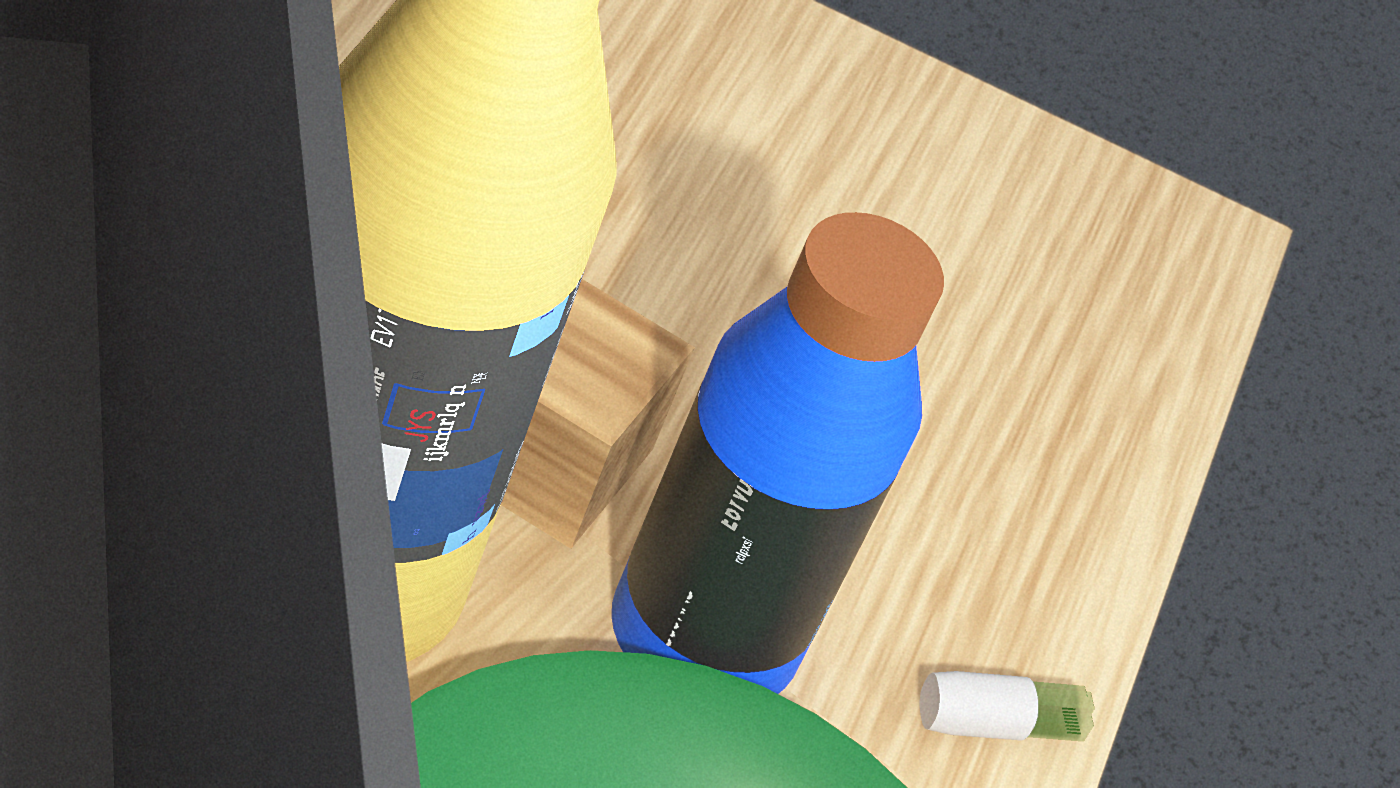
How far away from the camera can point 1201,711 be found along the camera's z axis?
175.2cm

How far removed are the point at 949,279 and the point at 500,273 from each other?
0.26m

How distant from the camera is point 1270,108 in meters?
2.17

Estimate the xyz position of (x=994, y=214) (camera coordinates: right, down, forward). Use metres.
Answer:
(0.083, -0.050, 0.812)

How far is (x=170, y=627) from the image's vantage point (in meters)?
0.54

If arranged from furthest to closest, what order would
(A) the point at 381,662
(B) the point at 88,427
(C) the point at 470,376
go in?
(B) the point at 88,427 > (C) the point at 470,376 > (A) the point at 381,662

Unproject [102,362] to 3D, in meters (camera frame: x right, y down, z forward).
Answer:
(-0.140, -0.007, 0.678)

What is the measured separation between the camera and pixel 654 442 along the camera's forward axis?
71.2 cm

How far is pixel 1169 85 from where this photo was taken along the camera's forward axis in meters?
2.15

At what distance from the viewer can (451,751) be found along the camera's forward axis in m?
0.62

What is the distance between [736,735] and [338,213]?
249 mm

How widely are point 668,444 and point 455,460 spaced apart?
129 mm

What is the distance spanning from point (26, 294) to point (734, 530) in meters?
0.19

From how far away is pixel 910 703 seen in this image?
687 millimetres

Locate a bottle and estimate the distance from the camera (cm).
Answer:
[785, 458], 60.6 cm

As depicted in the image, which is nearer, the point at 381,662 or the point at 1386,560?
the point at 381,662

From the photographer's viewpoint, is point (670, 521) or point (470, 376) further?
point (670, 521)

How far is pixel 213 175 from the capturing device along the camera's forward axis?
1.718ft
